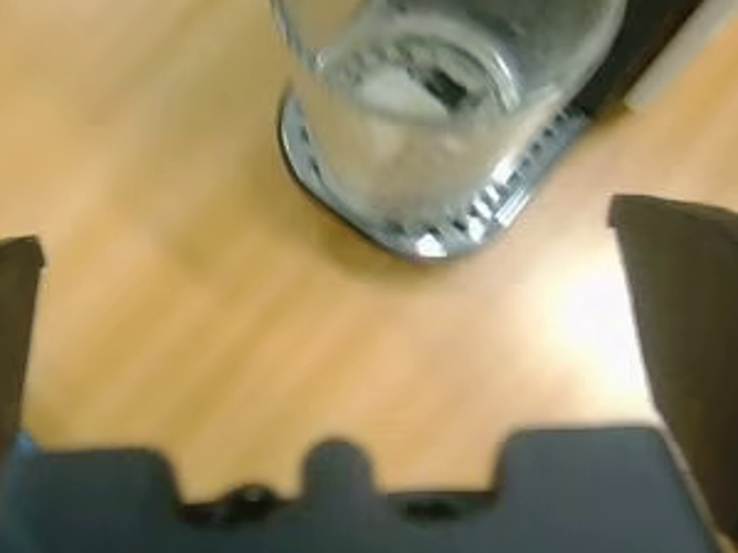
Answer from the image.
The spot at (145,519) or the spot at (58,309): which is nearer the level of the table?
the spot at (58,309)
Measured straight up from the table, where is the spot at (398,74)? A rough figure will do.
about 3 cm
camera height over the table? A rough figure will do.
about 24 cm
